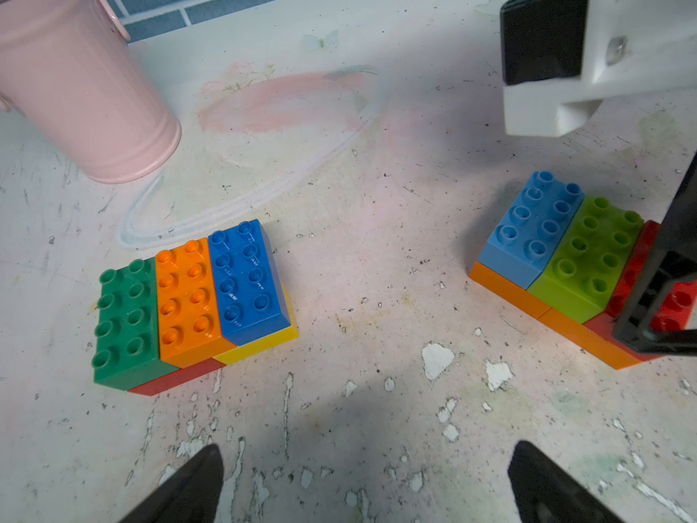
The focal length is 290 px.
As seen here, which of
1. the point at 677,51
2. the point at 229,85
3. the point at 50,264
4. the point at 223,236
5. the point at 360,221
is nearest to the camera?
the point at 677,51

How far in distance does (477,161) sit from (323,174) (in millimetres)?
127

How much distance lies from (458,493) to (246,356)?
138 mm

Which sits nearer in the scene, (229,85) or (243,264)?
(243,264)

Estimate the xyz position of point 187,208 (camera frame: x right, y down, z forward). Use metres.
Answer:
(-0.130, -0.040, 0.252)

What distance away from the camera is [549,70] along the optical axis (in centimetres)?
9.1

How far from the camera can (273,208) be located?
0.787ft

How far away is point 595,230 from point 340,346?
0.15 meters

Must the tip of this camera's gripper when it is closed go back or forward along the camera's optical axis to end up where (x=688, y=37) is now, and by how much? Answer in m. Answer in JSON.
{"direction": "back", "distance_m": 0.022}

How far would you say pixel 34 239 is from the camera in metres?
0.26

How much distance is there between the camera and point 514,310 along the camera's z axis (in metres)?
0.18

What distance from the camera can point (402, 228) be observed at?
0.21 m

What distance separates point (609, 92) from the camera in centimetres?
8.1

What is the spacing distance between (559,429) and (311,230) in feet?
0.63

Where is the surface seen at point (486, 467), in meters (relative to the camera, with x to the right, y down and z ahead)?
(0.072, 0.100, 0.141)

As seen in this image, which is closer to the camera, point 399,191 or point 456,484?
point 456,484

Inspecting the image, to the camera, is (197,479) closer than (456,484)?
Yes

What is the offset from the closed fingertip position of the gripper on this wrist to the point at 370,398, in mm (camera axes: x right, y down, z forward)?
(7, 18, 73)

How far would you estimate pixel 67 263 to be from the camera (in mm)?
242

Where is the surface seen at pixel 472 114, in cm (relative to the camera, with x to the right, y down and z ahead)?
(11.2, -12.1, 26.2)

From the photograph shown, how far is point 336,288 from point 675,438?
200mm

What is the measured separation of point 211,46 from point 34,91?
20.5 centimetres

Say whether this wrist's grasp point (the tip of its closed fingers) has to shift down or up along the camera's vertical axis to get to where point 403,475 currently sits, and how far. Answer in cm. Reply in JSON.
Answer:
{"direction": "down", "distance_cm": 4.8}

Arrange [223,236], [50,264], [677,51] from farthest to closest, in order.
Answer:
[50,264] → [223,236] → [677,51]

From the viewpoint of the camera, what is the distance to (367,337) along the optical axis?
0.595 feet

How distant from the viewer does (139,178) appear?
0.906 ft

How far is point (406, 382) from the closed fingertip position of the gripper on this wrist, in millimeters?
80
